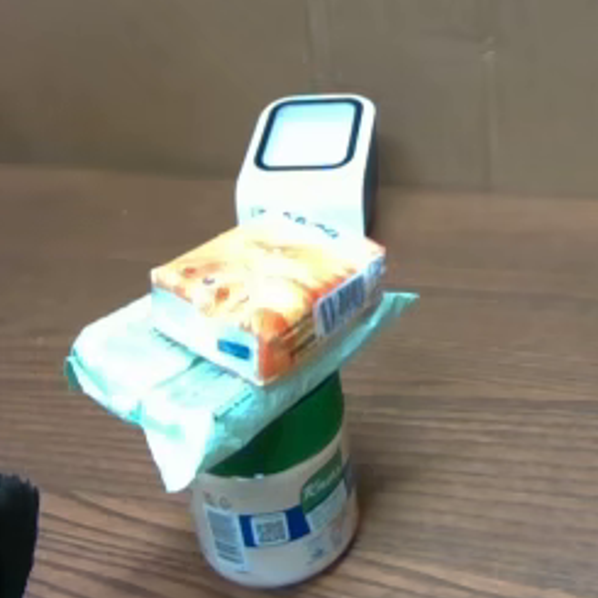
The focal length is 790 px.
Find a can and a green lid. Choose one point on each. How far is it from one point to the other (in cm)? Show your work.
Can: pixel (277, 513), depth ≈ 29.3 cm
Green lid: pixel (303, 428), depth ≈ 28.9 cm
Difference across the image ≈ 3.5 cm
Depth difference = 29.3 − 28.9 = 0.4 cm
Distance = √(difference across the image² + depth difference²) = √(3.5² + 0.4²) = 3.5 cm
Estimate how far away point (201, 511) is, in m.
0.299
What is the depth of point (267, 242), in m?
0.299
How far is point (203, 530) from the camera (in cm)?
30.7
